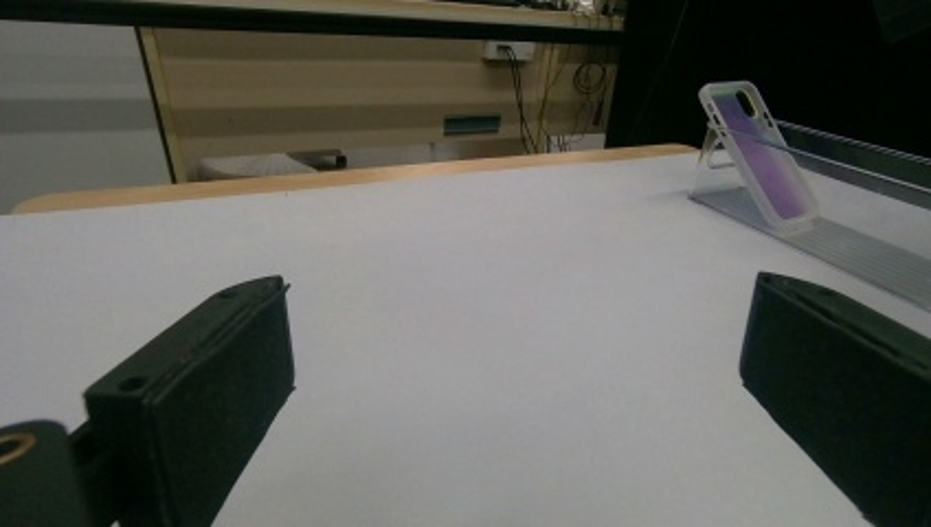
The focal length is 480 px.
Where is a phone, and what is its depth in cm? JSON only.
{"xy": [741, 121], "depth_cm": 43.6}
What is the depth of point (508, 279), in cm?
30.7
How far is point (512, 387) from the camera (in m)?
0.223
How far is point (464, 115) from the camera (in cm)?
157.6
